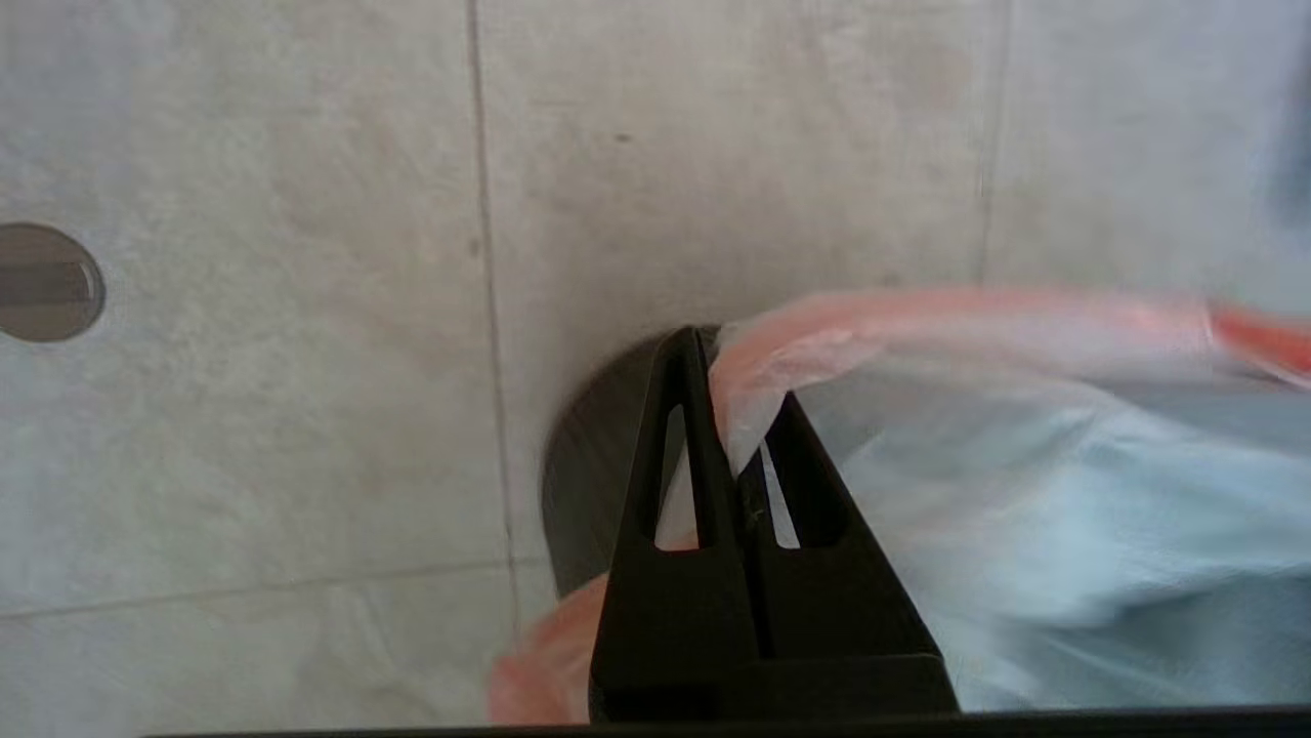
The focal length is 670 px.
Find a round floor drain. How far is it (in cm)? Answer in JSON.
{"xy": [47, 282], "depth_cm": 34.0}
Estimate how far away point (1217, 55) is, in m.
0.414
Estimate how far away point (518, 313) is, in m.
0.383
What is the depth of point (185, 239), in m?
0.347
